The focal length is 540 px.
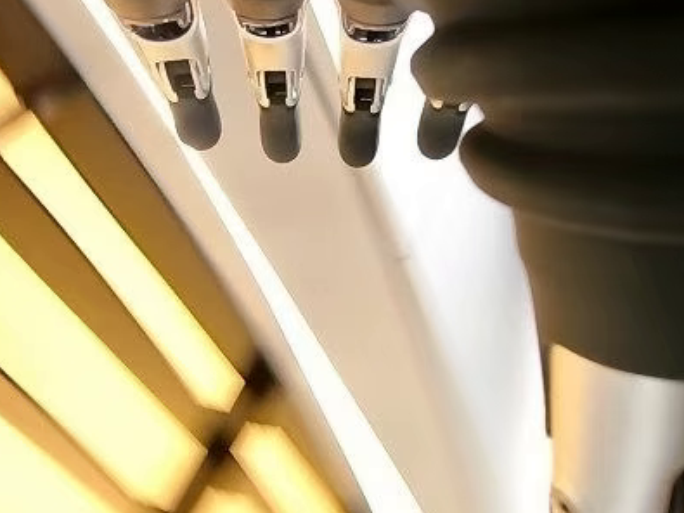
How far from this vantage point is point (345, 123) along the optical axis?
0.608 ft

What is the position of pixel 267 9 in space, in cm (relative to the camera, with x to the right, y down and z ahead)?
(-1.8, -5.8, 12.7)

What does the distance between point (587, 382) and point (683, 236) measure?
1.09 inches

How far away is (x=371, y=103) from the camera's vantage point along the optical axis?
185 millimetres

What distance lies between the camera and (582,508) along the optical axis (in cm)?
9.3

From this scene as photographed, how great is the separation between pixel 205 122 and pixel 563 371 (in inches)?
4.93

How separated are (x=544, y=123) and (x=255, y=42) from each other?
4.32 inches

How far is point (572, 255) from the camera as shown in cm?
7.2

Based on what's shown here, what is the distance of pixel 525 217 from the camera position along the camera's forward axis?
7.6 centimetres

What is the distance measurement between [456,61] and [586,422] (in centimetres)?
5.8

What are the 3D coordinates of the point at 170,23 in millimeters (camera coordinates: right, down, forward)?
(-39, -52, 122)

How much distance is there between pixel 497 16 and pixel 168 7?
75 millimetres

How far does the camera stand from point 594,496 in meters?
0.09

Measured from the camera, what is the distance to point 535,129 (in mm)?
67

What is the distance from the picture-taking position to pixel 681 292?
0.07m

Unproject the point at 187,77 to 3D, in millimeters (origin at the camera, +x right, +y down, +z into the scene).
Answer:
(-43, -49, 149)

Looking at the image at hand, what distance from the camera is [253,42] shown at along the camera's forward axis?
15.4 centimetres

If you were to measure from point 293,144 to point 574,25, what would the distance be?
0.517 ft
